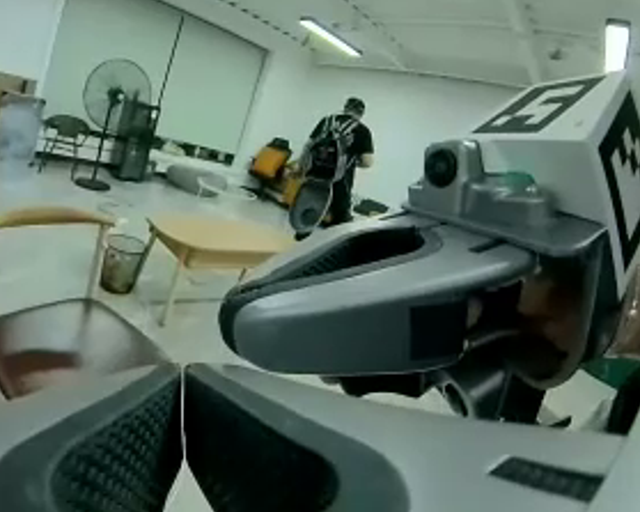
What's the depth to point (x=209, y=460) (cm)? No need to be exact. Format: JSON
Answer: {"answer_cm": 10}
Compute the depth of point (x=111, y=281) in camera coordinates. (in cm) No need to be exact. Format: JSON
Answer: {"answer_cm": 159}
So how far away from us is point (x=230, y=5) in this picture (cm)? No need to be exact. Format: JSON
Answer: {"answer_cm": 441}
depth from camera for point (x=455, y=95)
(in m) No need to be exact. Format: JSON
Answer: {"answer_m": 5.00}
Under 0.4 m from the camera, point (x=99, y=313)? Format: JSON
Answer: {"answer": false}
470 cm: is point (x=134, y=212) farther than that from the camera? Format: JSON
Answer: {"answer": false}
